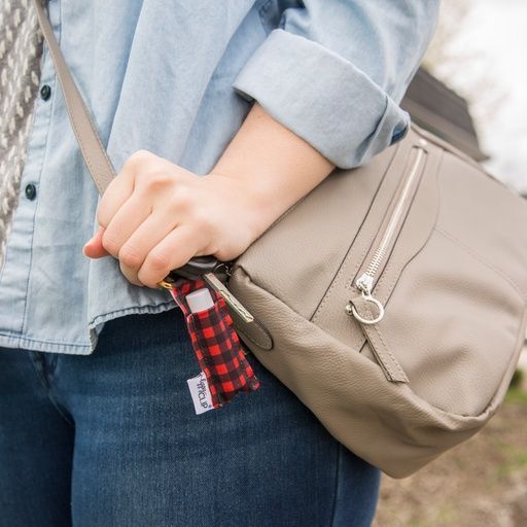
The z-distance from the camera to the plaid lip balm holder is twenty-eight inches.
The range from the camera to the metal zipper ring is twenty-nine inches.
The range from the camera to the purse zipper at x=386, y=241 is thirty-one inches.
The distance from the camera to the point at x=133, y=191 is twenty-seven inches.
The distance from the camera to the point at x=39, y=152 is thirty inches.
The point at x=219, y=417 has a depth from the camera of twenty-nine inches.
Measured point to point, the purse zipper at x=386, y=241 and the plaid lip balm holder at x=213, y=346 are seven inches apart.
